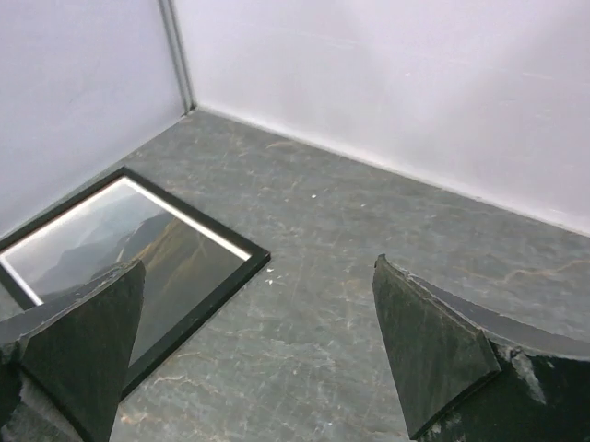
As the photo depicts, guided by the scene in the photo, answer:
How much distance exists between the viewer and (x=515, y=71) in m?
0.65

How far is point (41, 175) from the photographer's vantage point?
0.85 meters

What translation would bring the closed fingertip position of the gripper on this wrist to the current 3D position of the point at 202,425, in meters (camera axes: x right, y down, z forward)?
(-0.105, 0.245, 0.350)

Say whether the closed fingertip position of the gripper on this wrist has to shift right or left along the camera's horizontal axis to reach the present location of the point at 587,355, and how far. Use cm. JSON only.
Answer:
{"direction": "right", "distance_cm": 5.8}

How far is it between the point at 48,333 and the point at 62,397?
0.053ft

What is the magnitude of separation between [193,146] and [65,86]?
0.30m

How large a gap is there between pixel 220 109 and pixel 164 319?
0.65 meters

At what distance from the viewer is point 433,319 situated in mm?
100

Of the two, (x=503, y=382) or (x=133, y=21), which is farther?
(x=133, y=21)

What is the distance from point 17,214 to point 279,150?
1.986 ft

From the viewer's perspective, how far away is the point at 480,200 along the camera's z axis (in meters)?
0.78

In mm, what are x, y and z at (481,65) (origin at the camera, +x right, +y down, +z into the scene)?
(301, -252, 670)

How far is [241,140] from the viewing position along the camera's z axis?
3.159 ft

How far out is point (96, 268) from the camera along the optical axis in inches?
27.07

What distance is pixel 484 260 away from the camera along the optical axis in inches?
26.76

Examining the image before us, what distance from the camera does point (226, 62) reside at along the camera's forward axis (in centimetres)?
97.1

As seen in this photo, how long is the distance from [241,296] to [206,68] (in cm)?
66.2

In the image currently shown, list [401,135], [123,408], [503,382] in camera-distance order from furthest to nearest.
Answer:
[401,135]
[123,408]
[503,382]

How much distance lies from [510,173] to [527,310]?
263 mm

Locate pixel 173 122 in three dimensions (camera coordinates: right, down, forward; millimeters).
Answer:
(-326, -266, 1044)

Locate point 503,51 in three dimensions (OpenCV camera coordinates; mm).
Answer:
(321, -263, 641)

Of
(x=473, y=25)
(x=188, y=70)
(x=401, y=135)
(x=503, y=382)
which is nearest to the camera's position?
(x=503, y=382)

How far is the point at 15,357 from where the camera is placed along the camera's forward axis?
0.219ft

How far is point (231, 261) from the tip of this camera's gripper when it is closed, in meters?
0.55

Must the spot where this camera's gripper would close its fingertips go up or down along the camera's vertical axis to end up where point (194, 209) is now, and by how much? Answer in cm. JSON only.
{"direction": "up", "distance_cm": 4.0}

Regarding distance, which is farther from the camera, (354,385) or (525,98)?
(525,98)
